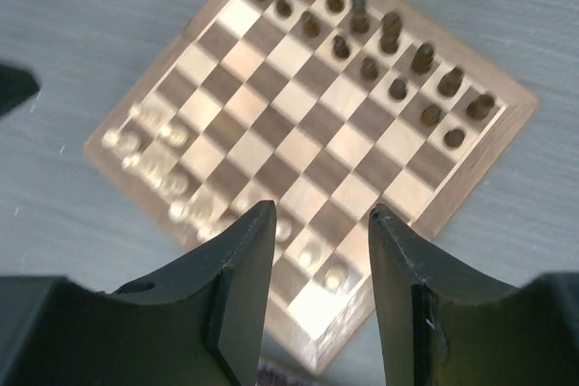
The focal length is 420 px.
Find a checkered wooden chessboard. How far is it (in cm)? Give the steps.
Location: (252, 122)
Opposite edges: (183, 32), (423, 234)
Apparent size = √((423 − 183)² + (234 − 32)²) = 314 px
Physical size ≈ 27.7 cm
Depth = focal length × physical size / apparent size = 420 × 27.7 / 314 = 37.1 cm
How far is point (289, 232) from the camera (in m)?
0.341
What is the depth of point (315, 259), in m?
0.335
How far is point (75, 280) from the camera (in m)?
0.382
